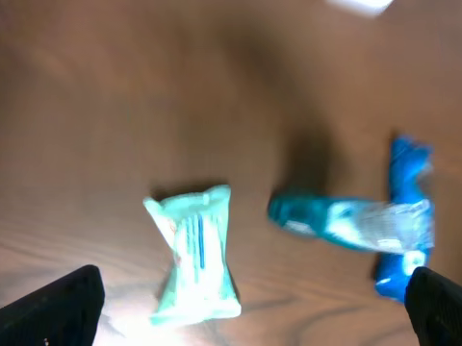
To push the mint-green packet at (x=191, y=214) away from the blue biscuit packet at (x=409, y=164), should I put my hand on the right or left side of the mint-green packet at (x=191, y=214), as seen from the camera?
right
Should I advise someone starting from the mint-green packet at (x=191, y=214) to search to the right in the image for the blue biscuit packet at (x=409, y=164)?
yes
